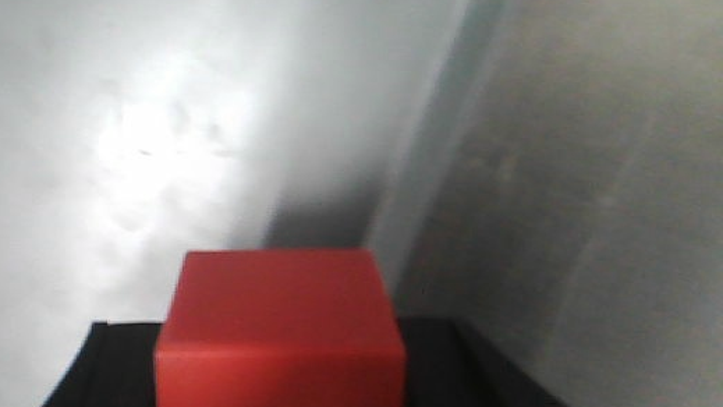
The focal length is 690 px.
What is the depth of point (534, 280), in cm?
19.9
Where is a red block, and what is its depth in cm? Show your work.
Position in the image: (282, 350)
Endpoints: (158, 394), (401, 394)
Apparent size = 401 − 158 = 243 px
Actual size ≈ 3.3 cm
Depth = focal length × actual size ÷ apparent size = 690 × 3.3 ÷ 243 = 9.4 cm
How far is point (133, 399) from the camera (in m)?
0.09
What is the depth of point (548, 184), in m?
0.20
